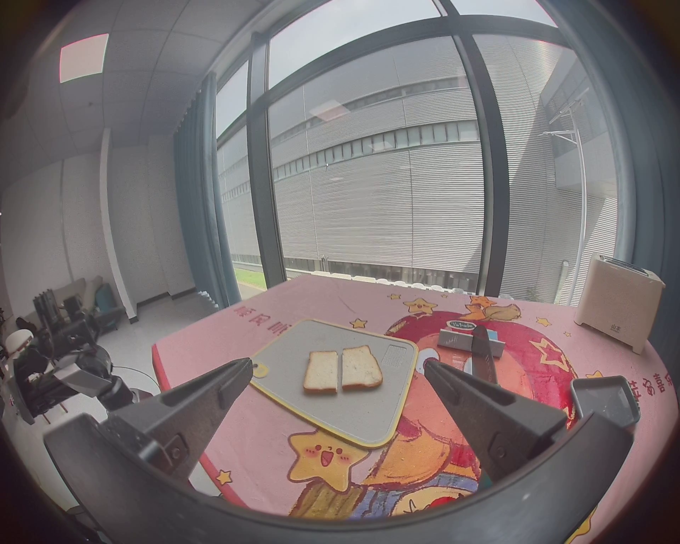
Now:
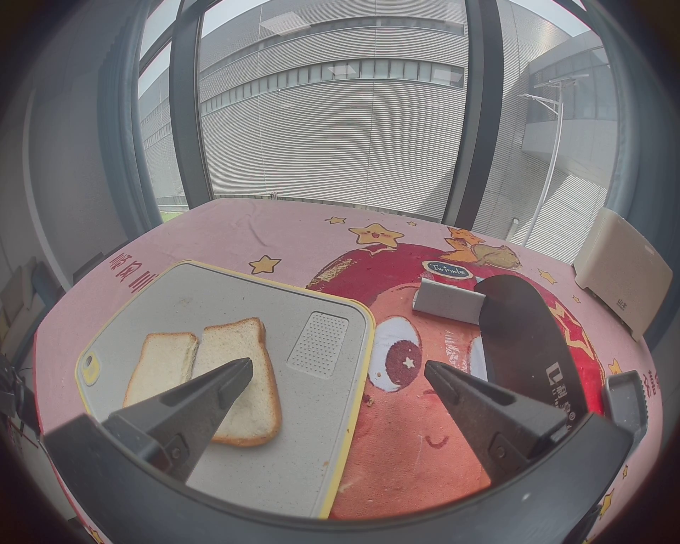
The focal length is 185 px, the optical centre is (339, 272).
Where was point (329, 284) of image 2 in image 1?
[395, 333]
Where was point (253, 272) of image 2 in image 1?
[353, 327]
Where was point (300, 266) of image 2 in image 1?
[378, 324]
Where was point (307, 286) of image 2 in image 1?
[384, 334]
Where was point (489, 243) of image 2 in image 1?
[499, 304]
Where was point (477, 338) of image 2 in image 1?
[470, 357]
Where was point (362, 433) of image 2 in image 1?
[413, 387]
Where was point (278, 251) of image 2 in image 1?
[363, 315]
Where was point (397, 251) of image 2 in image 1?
[432, 316]
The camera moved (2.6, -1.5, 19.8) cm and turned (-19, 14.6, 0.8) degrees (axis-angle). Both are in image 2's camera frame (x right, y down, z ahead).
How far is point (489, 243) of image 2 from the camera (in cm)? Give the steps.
Same point in image 1: (499, 304)
Lens distortion: too large to triangulate
Depth ≈ 28.3 cm
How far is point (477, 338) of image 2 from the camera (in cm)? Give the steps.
Same point in image 1: (470, 357)
Lens distortion: too large to triangulate
Depth ≈ 13.0 cm
